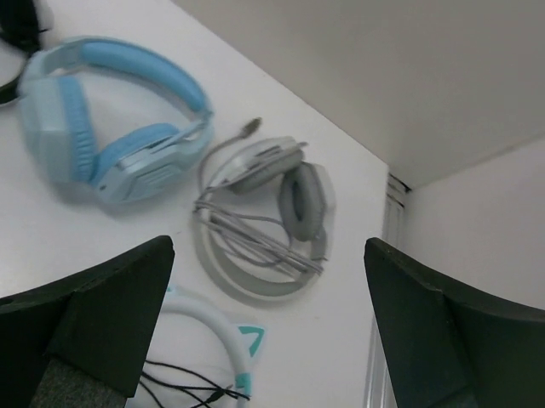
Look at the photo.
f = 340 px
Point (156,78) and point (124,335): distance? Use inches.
16.2 inches
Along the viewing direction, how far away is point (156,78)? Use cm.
44.1 centimeters
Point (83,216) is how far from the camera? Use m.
0.365 meters
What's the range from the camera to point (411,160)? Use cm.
69.3 centimeters
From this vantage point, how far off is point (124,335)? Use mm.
105 millimeters
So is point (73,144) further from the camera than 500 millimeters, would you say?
nope
